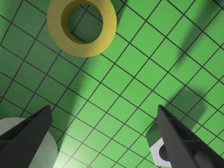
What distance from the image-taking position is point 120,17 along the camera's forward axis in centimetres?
13.2

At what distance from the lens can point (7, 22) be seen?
0.444ft

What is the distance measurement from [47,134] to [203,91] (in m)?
0.168

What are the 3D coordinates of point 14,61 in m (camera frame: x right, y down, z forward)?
(-0.090, -0.021, 0.146)

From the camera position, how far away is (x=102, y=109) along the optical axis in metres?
0.161

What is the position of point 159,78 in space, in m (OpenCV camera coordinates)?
(0.046, -0.006, 0.150)

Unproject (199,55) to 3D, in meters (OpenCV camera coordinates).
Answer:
(0.083, -0.027, 0.142)

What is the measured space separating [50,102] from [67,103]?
0.056 feet

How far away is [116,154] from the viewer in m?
0.180

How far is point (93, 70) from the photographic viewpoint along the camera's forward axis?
0.486 ft

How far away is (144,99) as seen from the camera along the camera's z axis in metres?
0.157

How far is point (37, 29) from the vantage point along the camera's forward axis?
13.7cm

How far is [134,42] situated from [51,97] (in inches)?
3.87

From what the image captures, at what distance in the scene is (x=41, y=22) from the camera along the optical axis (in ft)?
0.443

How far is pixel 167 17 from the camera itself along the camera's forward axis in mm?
132

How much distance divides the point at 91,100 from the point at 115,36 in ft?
0.224

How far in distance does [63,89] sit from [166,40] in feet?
0.355
